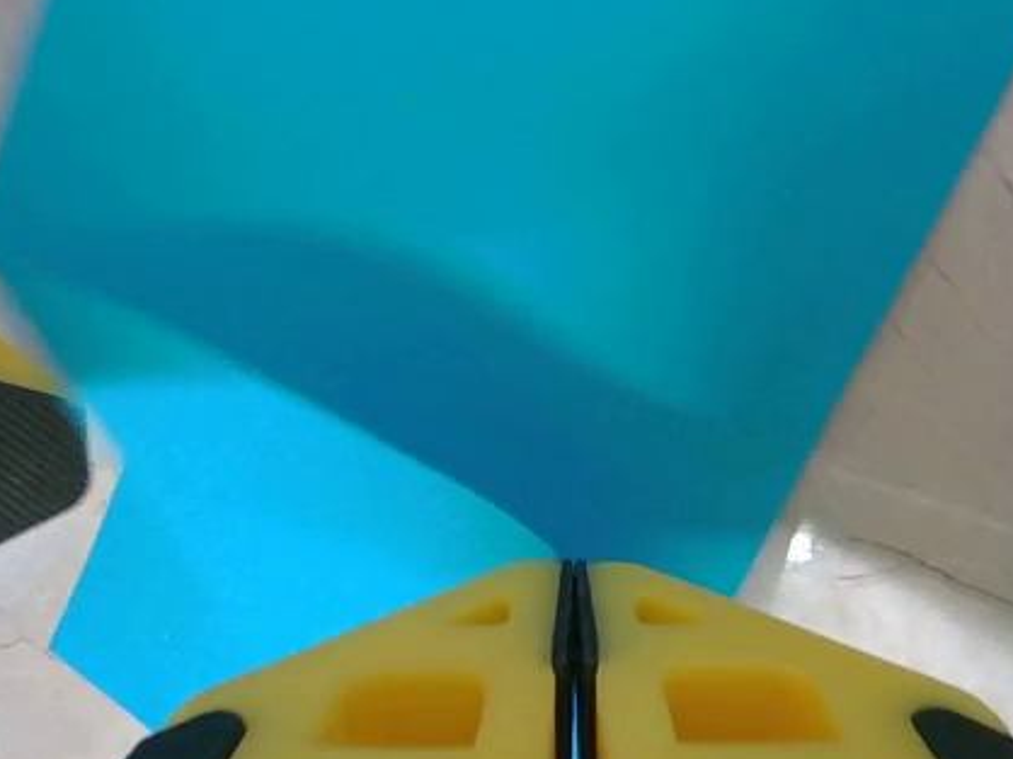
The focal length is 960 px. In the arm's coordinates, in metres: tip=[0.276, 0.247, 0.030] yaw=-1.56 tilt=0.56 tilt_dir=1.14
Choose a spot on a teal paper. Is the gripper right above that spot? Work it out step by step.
Teal paper: at (531, 42)
Going straight down, the gripper lands at: (662, 516)
Offset right in the picture ≈ -0.015 m
Offset up in the picture ≈ 0.054 m
Picture right, in the arm's axes = (cos(yaw), sin(yaw)) = (cos(-1.56), sin(-1.56)) = (0.011, -1.000)
Picture up, in the arm's axes = (-sin(yaw), cos(yaw)) = (1.000, 0.011)
Move = offset right × picture right + offset up × picture up = -0.015 × (0.011, -1.000) + 0.054 × (1.000, 0.011) = (0.054, 0.016) m
Goal = tip + move = (0.276, 0.247) + (0.054, 0.016) = (0.330, 0.263) m
Length of the move = √(0.054² + 0.016²) = 0.056 m
Lined up (within 0.02 m)? 0.056 ≥ 0.02, so no
